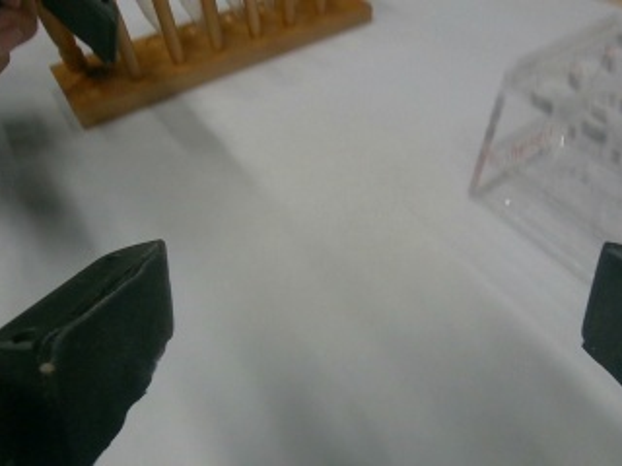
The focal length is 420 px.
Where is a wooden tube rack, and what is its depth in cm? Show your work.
Pixel: (170, 61)
Opposite edges: (56, 77), (333, 34)
Apparent size = √((333 - 56)² + (77 - 34)²) = 280 px
Real size ≈ 20.2 cm
Depth = focal length × real size / apparent size = 420 × 20.2 / 280 = 30.3 cm
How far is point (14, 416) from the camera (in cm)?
5.4
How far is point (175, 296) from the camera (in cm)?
19.1
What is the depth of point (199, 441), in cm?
15.2
